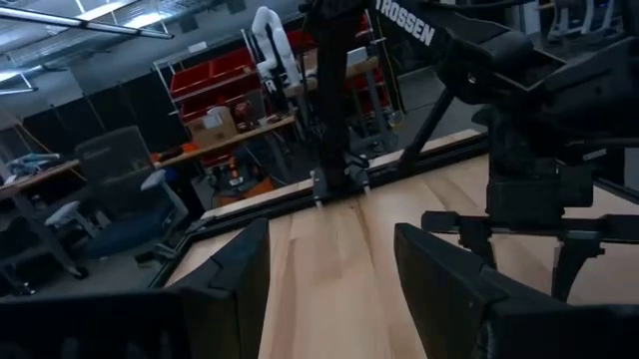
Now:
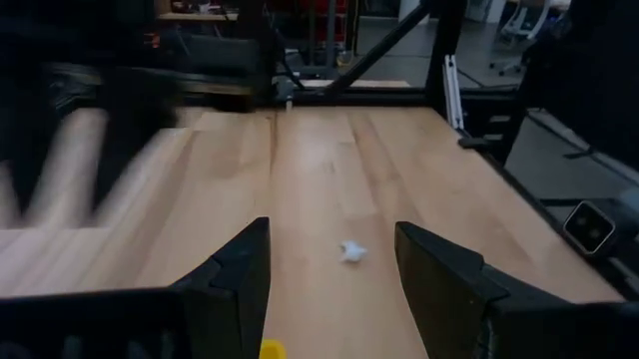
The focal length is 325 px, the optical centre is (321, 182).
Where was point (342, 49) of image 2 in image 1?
[391, 111]
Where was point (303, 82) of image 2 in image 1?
[371, 162]
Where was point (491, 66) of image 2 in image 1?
hidden
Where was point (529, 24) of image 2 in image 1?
[577, 20]
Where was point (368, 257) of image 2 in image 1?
hidden
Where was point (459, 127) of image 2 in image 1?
hidden
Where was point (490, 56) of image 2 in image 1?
hidden
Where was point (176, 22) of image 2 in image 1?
[243, 141]
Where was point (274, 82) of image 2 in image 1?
[347, 172]
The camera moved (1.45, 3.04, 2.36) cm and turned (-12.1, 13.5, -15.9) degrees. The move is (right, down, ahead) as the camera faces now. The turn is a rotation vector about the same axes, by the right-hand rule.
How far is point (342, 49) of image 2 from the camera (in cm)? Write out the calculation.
Same point in image 1: (391, 111)
Lens distortion: small
Without the rotation = (391, 111) rotated by (12.1, -13.5, 15.9) degrees = (343, 51)
Disparity in y = 51 - 49 = 2 px, too small to triangulate
Depth ≈ 388.4 cm
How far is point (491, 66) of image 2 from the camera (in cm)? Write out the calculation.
Same point in image 1: hidden, so can't triangulate
Depth ≈ 389.1 cm
